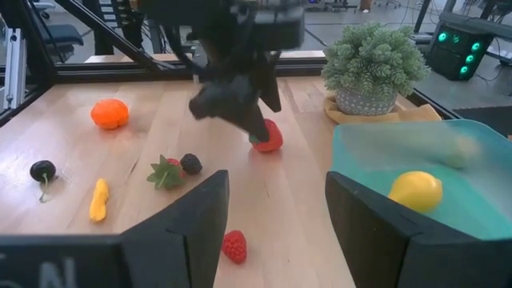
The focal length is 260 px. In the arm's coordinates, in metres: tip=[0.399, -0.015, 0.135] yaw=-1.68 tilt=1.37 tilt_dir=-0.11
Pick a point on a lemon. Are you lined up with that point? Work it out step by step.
Lemon: at (417, 188)
Spot straight below the gripper: below the image
Error right in the image ≈ 0.153 m
Error up in the image ≈ 0.111 m
Image right, in the arm's axes = (cos(yaw), sin(yaw)) = (cos(-1.68), sin(-1.68)) = (-0.109, -0.994)
Image up, in the arm's axes = (-sin(yaw), cos(yaw)) = (0.994, -0.109)
Move = error right × image right + error up × image up = 0.153 × (-0.109, -0.994) + 0.111 × (0.994, -0.109) = (0.094, -0.164) m
Goal = tip + move = (0.399, -0.015) + (0.094, -0.164) = (0.493, -0.179) m
Distance to move = √(0.094² + (-0.164)²) = 0.189 m
Lined up (within 0.02 m)? 0.189 ≥ 0.02, so no
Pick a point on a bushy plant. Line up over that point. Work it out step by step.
Bushy plant: at (376, 66)
Spot straight below the gripper: below the image
Error right in the image ≈ 0.155 m
Error up in the image ≈ 0.272 m
Image right, in the arm's axes = (cos(yaw), sin(yaw)) = (cos(-1.68), sin(-1.68)) = (-0.109, -0.994)
Image up, in the arm's axes = (-sin(yaw), cos(yaw)) = (0.994, -0.109)
Move = error right × image right + error up × image up = 0.155 × (-0.109, -0.994) + 0.272 × (0.994, -0.109) = (0.253, -0.184) m
Goal = tip + move = (0.399, -0.015) + (0.253, -0.184) = (0.652, -0.199) m
Distance to move = √(0.253² + (-0.184)²) = 0.313 m
Lined up already (within 0.02 m)? 0.313 ≥ 0.02, so no
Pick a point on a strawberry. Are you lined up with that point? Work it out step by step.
Strawberry: at (234, 243)
Spot straight below the gripper: below the image
Error right in the image ≈ -0.029 m
Error up in the image ≈ 0.063 m
Image right, in the arm's axes = (cos(yaw), sin(yaw)) = (cos(-1.68), sin(-1.68)) = (-0.109, -0.994)
Image up, in the arm's axes = (-sin(yaw), cos(yaw)) = (0.994, -0.109)
Move = error right × image right + error up × image up = -0.029 × (-0.109, -0.994) + 0.063 × (0.994, -0.109) = (0.066, 0.022) m
Goal = tip + move = (0.399, -0.015) + (0.066, 0.022) = (0.465, 0.007) m
Distance to move = √(0.066² + 0.022²) = 0.070 m
Lined up (within 0.02 m)? 0.070 ≥ 0.02, so no
